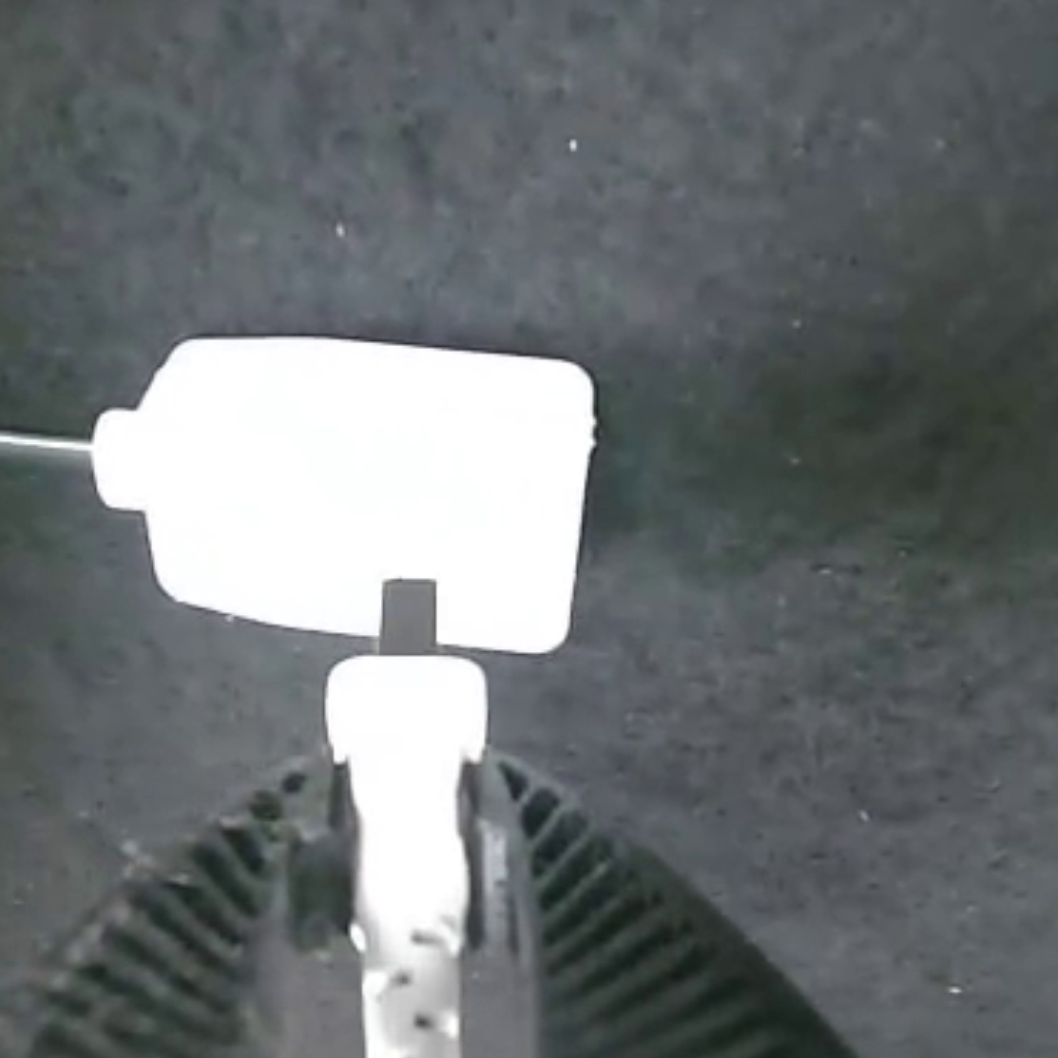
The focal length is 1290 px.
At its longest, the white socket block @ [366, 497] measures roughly 5.5 centimeters.
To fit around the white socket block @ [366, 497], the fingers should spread 3.3 centimeters.
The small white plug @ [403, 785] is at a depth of 12.9 centimeters.
